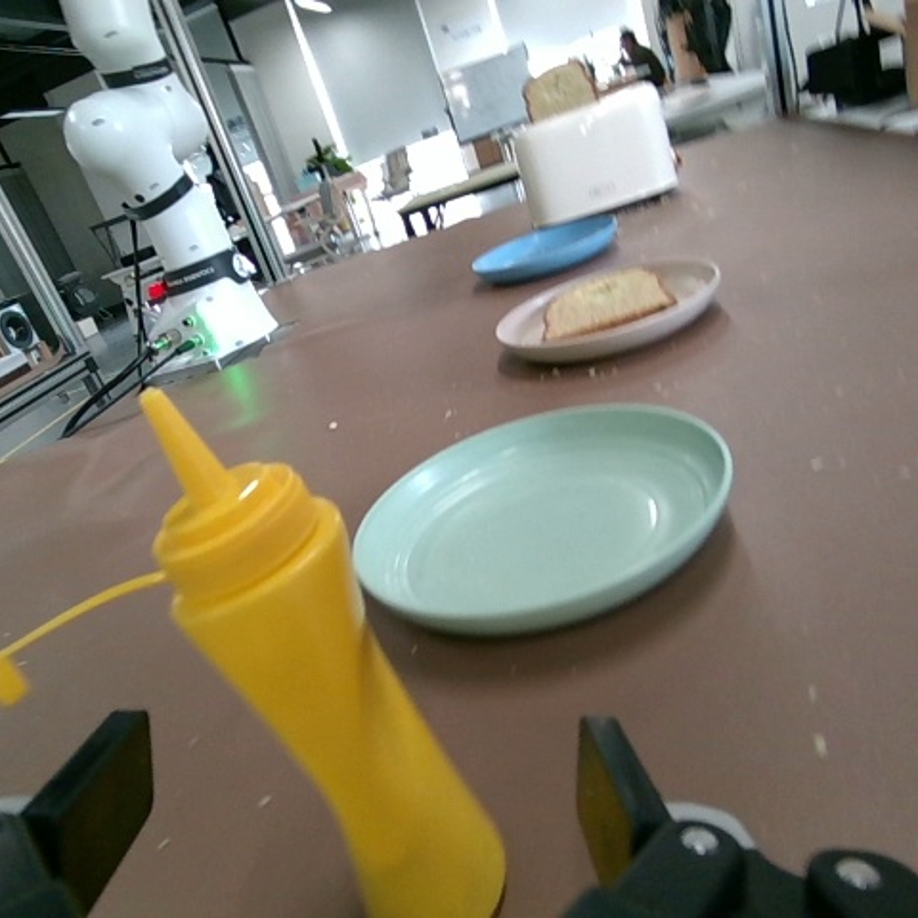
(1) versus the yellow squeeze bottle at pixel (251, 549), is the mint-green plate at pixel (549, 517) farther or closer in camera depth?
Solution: Farther
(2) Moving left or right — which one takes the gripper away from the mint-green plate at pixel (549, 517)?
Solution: Left
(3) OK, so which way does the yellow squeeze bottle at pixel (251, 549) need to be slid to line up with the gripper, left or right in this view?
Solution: Right
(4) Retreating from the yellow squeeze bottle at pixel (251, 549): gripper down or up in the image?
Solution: Down
